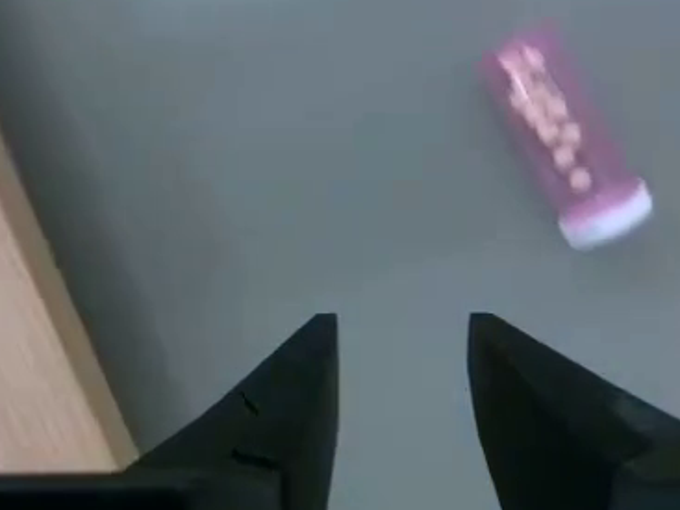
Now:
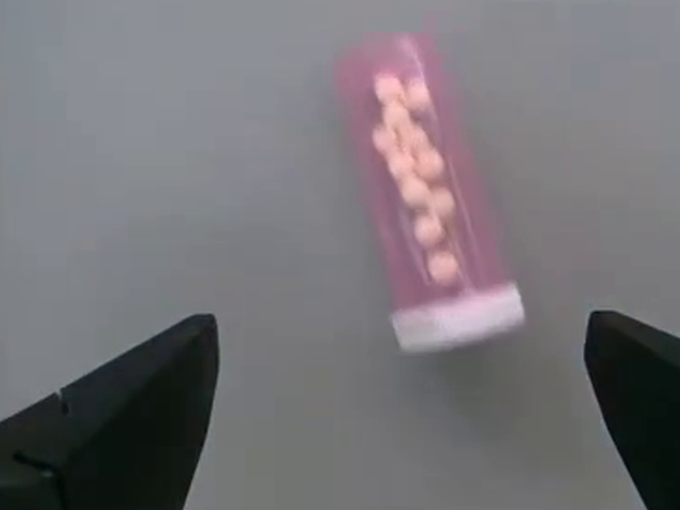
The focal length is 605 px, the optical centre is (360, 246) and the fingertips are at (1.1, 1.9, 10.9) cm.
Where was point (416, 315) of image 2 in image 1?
[576, 223]
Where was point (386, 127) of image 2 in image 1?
[519, 92]
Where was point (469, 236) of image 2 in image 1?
[598, 156]
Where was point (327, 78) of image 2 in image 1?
[469, 68]
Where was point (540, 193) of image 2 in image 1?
[643, 110]
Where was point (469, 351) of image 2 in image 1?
[614, 237]
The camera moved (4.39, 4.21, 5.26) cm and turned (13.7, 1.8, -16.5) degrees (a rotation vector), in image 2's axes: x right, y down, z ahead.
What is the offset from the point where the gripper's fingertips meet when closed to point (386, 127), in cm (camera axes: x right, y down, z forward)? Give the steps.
In image 1: (519, 92)
Lens distortion: small
Corrected for the turn = (519, 92) rotated by (-13.7, -1.8, 16.5) degrees = (511, 285)
Shift in y = 285 - 127 = 158 px
Pixels from centre = 285 - 246 = 39 px
Depth = (focal length × move down - pixels from centre × move ahead) / shift = (605 × 4.21 - 39 × 5.26) / 158 = (2547.05 - 205.14) / 158 = 2341.91 / 158 = 14.8 cm
Right of the camera = (x - centre x) × depth / focal length = (386 - 360) × 14.8 / 605 = 0.6 cm
Down from the camera = (y - centre y) × depth / focal length = (127 - 246) × 14.8 / 605 = -2.9 cm
Offset = (right, down, depth) - fingertips = (0.6, -2.9, 14.8) - (1.1, 1.9, 10.9) = (-0.5, -4.8, 3.9) cm
Would closing now pinch that exact spot? no
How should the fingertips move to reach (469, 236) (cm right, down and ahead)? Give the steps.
In image 1: (598, 156)
Lens distortion: small
Corrected for the turn = (598, 156) rotated by (-13.7, -1.8, 16.5) degrees = (573, 368)
Shift in y = 368 - 236 = 132 px
Pixels from centre = 368 - 246 = 122 px
Depth = (focal length × move down - pixels from centre × move ahead) / shift = (605 × 4.21 - 122 × 5.26) / 132 = (2547.05 - 641.72) / 132 = 1905.33 / 132 = 14.4 cm
Right of the camera = (x - centre x) × depth / focal length = (469 - 360) × 14.4 / 605 = 2.6 cm
Down from the camera = (y - centre y) × depth / focal length = (236 - 246) × 14.4 / 605 = -0.2 cm
Offset = (right, down, depth) - fingertips = (2.6, -0.2, 14.4) - (1.1, 1.9, 10.9) = (1.5, -2.1, 3.5) cm
Would closing now pinch that exact spot? no
